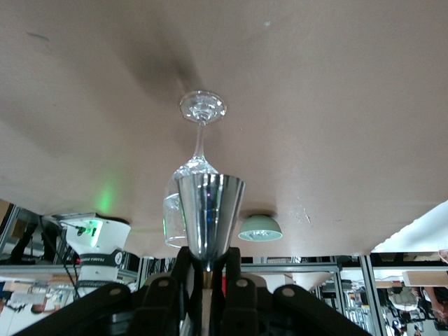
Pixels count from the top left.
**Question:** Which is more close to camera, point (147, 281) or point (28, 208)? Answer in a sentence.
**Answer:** Of point (147, 281) and point (28, 208), the one in front from the camera's view is point (147, 281).

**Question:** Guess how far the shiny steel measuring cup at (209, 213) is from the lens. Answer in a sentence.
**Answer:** The picture puts the shiny steel measuring cup at (209, 213) at a depth of 143 mm.

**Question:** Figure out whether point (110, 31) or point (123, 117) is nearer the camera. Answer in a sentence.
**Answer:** Of point (123, 117) and point (110, 31), the shallower in depth is point (110, 31).

